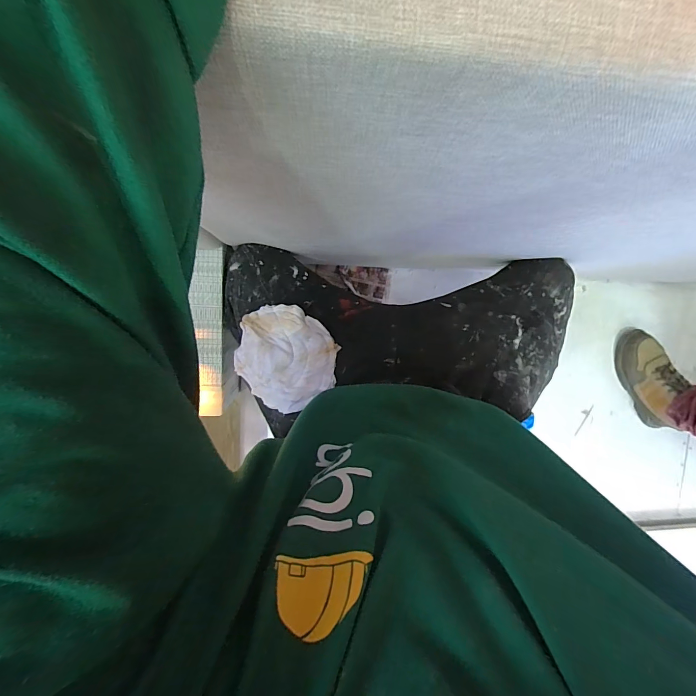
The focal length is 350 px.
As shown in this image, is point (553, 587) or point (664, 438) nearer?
point (553, 587)

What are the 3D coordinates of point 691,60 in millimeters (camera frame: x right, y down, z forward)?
(145, -121, 149)

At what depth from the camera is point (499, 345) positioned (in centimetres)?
58.5

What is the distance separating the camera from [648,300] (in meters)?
0.951

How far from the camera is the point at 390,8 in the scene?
0.132 meters

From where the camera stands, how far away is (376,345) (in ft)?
2.000

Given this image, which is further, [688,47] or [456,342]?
[456,342]

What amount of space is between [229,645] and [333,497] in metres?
0.127

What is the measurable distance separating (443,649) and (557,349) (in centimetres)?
53.3

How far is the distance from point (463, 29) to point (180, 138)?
118mm

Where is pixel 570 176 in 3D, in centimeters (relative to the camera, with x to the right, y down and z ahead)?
(15.9, -12.3, 25.2)

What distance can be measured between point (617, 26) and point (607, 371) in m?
1.052

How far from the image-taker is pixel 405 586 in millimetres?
215

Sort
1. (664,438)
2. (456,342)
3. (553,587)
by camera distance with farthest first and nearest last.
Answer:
(664,438) → (456,342) → (553,587)

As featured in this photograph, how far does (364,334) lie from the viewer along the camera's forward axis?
605 millimetres

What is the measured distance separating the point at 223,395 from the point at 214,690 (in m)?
0.559

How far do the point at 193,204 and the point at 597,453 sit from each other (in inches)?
47.70

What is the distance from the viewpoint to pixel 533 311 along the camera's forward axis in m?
0.603

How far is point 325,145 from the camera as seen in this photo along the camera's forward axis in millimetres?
219

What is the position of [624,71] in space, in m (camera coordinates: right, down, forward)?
(0.117, -0.117, 0.150)

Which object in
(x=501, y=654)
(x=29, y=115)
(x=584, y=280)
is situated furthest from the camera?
(x=584, y=280)

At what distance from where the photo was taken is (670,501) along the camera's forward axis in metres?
1.052

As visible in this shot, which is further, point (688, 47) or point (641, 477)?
point (641, 477)
